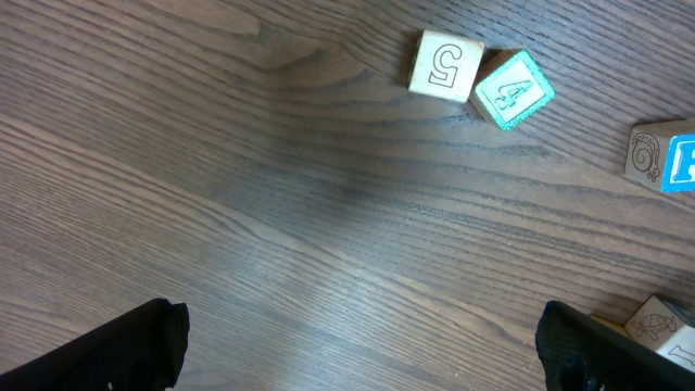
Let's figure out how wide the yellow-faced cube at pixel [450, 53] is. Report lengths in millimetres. 31 mm
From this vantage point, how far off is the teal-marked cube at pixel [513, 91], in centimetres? 17.4 cm
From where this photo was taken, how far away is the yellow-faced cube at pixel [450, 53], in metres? 0.172 m
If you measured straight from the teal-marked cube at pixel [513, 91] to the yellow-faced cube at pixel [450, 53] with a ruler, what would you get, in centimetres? 3.7 cm
